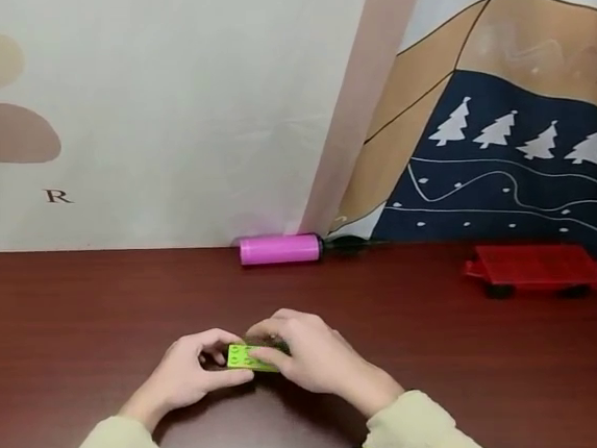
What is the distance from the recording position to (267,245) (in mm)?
750

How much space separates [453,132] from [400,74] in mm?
132

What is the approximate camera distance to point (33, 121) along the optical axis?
1.835 feet

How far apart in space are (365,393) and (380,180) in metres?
0.34

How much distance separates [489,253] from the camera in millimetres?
767

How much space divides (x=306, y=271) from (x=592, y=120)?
0.42m

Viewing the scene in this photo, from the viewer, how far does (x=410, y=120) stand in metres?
0.65

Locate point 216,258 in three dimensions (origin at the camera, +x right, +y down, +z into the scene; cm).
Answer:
(-13.4, 6.2, 79.0)

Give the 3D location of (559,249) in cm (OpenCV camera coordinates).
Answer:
(36.3, 3.9, 77.4)

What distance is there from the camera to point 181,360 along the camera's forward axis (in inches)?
22.44

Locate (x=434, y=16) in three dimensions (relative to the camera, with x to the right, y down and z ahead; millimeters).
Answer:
(142, -246, 550)

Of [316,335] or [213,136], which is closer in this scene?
[316,335]

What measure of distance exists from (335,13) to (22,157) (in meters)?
0.43

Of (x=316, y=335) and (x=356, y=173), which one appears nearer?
(x=316, y=335)

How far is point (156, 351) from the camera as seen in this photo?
0.64 meters

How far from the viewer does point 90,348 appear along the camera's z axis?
0.64 meters

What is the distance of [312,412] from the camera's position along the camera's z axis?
2.010 ft

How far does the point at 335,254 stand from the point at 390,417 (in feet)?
1.13

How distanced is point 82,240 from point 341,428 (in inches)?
18.84

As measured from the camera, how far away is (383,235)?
815 millimetres
